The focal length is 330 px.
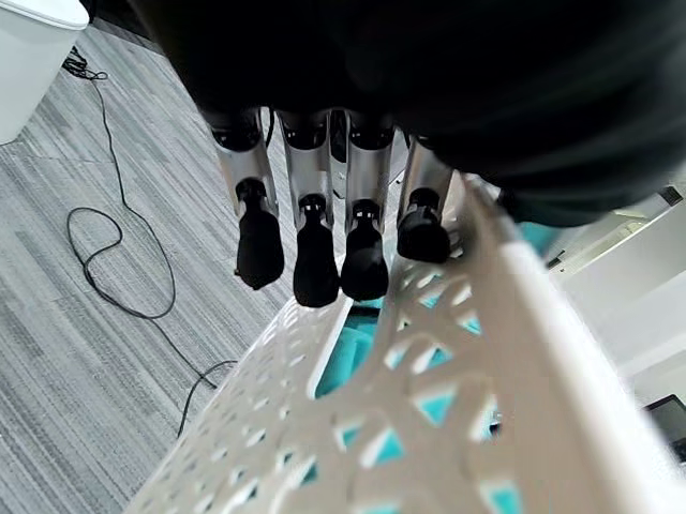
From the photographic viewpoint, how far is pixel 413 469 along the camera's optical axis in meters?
0.063

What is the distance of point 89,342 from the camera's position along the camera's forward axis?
0.707 m

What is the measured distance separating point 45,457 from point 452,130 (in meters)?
0.776

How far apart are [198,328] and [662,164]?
0.950 meters

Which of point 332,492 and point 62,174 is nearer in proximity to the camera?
point 332,492

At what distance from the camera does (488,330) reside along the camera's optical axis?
0.074 meters

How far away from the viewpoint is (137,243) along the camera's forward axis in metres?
0.918

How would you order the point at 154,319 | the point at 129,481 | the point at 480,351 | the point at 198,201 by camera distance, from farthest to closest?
the point at 198,201
the point at 154,319
the point at 129,481
the point at 480,351

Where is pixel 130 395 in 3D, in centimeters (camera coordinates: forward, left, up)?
(69.2, 44.8, -24.3)

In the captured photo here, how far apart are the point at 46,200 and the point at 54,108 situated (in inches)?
15.09

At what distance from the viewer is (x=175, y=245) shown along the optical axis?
3.239 feet

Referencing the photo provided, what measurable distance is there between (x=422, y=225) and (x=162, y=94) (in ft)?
5.774

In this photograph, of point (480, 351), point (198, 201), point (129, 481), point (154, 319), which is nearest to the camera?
point (480, 351)

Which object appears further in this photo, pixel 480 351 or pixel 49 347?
pixel 49 347

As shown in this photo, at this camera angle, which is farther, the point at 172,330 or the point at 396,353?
the point at 172,330

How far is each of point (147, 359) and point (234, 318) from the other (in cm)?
24.7

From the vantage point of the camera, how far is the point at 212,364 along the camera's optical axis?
0.848 metres

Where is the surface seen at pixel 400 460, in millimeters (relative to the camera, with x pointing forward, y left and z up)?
(67, -10, -37)

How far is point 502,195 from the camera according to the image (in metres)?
0.092

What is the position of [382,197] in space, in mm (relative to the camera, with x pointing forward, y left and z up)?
(110, -11, 26)

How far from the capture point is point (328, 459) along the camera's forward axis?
9.1 centimetres

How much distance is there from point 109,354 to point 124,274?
0.727ft

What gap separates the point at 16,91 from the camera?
0.721 metres
